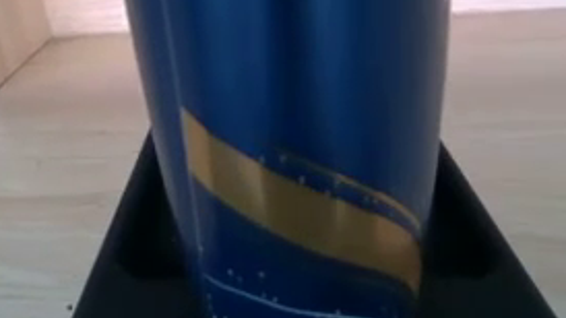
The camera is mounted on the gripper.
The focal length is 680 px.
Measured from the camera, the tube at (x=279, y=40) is 5 centimetres away.
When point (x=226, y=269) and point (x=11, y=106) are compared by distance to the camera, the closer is point (x=226, y=269).
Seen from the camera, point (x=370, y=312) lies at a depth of 7 centimetres.
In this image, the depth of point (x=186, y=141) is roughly 6 centimetres.
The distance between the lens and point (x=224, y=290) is 7 centimetres.
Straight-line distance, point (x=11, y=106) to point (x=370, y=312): 38 centimetres.
